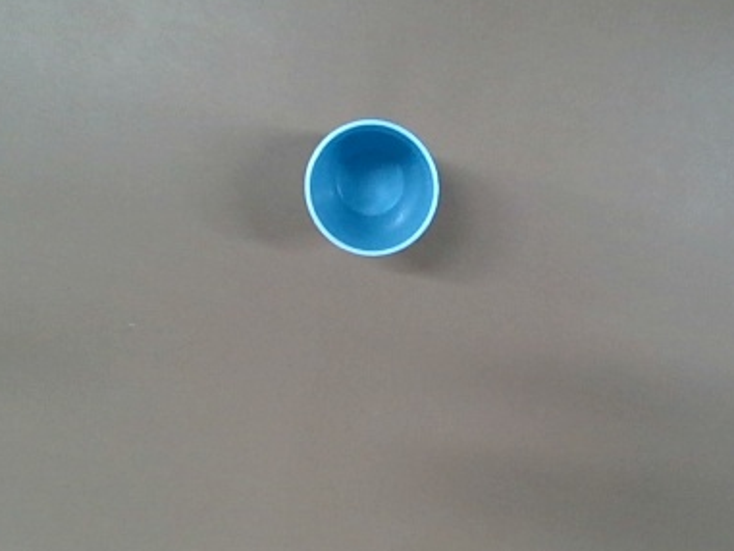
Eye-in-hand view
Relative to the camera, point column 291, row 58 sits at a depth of 53 cm.
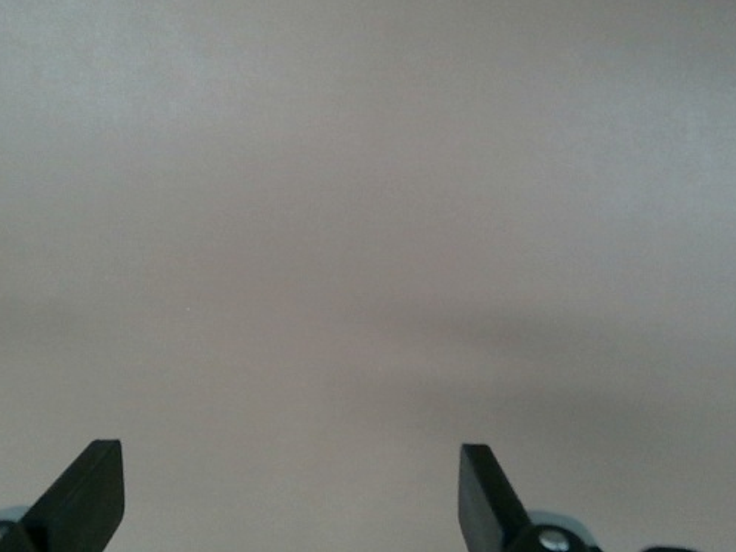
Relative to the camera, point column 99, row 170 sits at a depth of 52 cm.
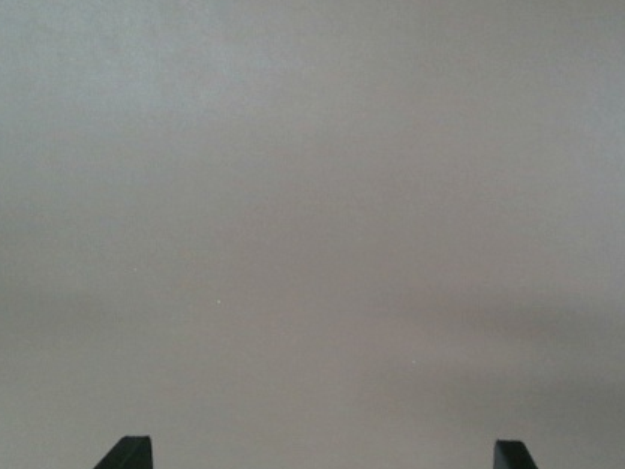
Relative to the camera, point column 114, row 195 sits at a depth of 56 cm.
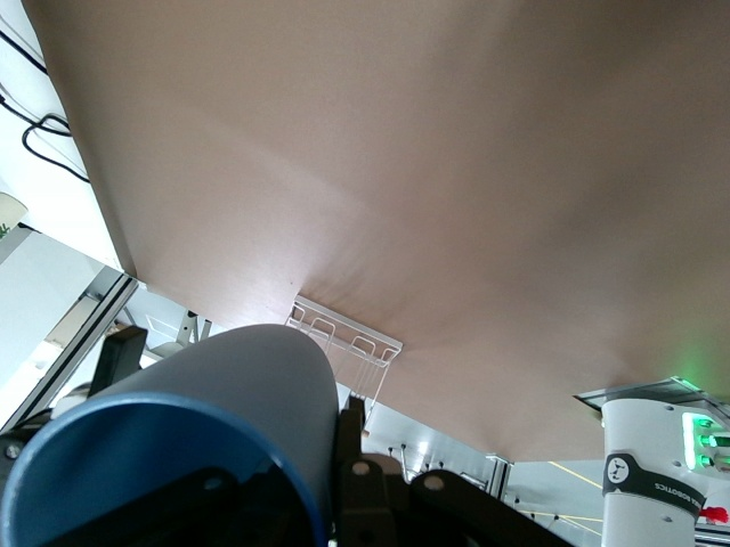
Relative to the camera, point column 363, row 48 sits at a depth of 37 cm.
